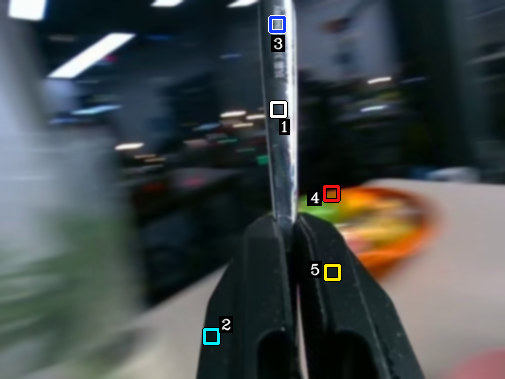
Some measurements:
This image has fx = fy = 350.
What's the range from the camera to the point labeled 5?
approximately 69 millimetres
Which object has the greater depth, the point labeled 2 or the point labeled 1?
the point labeled 1
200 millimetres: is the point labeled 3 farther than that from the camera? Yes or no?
no
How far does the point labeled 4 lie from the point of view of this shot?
approximately 606 millimetres
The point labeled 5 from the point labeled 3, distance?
approximately 76 millimetres
